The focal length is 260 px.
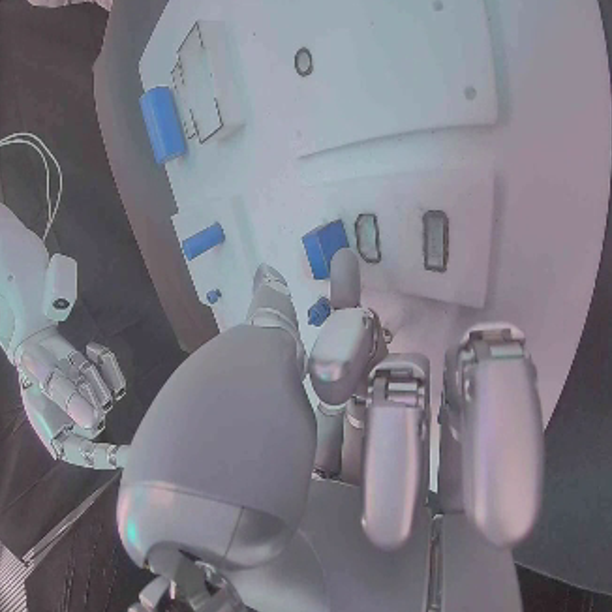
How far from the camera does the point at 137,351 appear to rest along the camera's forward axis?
1007mm

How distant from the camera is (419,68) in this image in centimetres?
8.3

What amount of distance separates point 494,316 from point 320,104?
12.5 cm

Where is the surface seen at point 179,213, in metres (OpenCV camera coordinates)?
(-0.149, -0.091, 0.273)

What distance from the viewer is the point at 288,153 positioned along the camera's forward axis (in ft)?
0.500

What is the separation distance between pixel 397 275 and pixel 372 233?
0.072ft

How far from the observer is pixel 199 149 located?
0.701 ft

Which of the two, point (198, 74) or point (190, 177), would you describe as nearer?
point (198, 74)

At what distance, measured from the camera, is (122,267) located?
0.875 metres

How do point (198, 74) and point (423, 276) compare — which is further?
point (198, 74)

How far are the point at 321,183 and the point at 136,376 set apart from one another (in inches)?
47.35

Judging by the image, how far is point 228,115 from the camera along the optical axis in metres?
0.155

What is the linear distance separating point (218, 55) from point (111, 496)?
1.256m

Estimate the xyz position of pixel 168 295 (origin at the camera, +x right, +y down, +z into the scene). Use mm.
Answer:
(-323, -24, 543)

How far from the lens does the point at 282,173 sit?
0.163 metres

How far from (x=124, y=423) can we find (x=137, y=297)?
51.0 cm

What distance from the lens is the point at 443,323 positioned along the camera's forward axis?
13.2 cm

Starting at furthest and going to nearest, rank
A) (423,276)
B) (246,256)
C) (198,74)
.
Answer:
(246,256)
(198,74)
(423,276)

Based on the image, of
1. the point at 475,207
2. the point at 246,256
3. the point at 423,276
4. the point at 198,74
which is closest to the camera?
the point at 475,207

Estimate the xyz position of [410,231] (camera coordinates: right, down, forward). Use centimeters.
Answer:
(5.1, -3.0, 11.8)

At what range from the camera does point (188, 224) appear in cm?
26.5

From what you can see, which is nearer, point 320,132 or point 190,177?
point 320,132

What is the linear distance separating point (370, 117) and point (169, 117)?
20.4 cm
